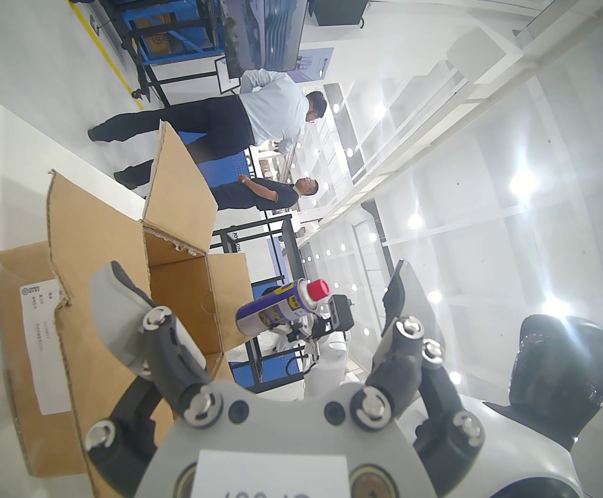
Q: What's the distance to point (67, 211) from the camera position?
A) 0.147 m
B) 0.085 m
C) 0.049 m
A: A
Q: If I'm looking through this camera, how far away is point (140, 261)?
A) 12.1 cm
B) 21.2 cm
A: B
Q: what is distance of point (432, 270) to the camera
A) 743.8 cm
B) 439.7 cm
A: B
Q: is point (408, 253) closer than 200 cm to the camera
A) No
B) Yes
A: A
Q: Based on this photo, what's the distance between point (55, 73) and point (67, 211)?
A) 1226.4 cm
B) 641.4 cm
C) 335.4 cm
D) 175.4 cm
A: D
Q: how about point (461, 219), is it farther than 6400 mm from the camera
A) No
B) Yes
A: A
